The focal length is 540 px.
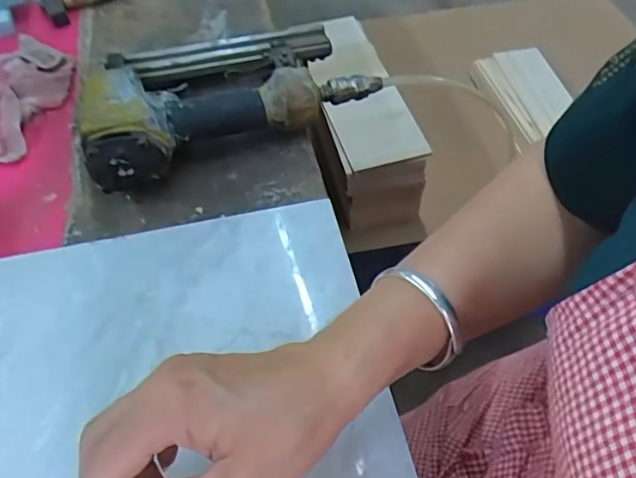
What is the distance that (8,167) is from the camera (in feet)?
1.561

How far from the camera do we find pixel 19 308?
38.0 centimetres

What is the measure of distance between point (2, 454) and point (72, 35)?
444 millimetres

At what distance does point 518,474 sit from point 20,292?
1.184ft

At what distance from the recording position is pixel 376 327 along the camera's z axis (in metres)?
0.269

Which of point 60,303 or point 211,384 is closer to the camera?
point 211,384

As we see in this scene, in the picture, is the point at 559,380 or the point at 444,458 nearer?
the point at 559,380

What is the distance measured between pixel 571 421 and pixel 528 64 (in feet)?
2.825

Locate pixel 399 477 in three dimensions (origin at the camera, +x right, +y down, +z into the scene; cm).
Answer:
(4.9, 14.3, 32.4)

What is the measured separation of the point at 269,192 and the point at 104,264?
0.465 ft

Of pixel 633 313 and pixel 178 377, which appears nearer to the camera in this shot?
pixel 633 313

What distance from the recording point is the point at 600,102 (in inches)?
10.93

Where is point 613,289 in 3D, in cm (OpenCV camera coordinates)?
(10.6, 1.8, 19.5)

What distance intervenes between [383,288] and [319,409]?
80 millimetres

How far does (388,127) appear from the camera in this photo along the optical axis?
66.9cm

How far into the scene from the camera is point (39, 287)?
0.390 meters

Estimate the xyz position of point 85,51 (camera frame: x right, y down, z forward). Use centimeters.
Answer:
(-24.7, -20.0, 57.5)

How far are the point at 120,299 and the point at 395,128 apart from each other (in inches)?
16.16

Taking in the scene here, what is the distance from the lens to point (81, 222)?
44.4cm

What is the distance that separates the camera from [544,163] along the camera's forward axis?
0.310 meters

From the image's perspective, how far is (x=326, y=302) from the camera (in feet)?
1.278

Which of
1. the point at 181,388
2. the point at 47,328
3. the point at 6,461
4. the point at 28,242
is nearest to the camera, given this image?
the point at 181,388

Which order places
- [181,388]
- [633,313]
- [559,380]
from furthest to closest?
[181,388] → [559,380] → [633,313]
